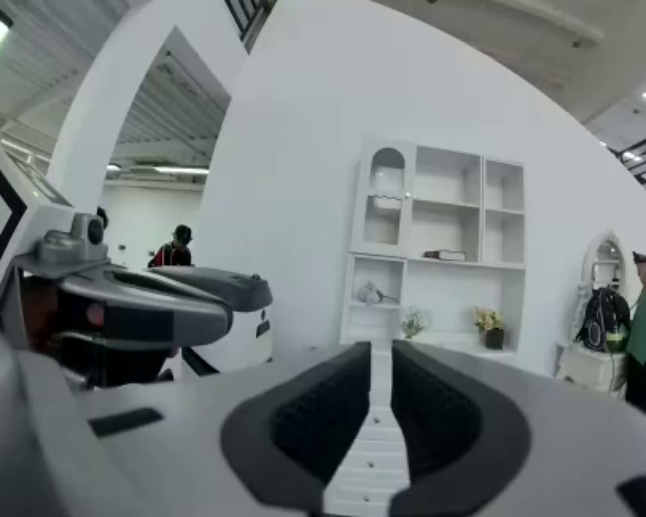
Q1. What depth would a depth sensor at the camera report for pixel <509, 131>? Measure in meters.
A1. 1.28 m

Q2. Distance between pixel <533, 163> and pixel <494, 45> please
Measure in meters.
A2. 2.23 m

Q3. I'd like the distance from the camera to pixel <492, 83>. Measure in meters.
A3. 1.30 m

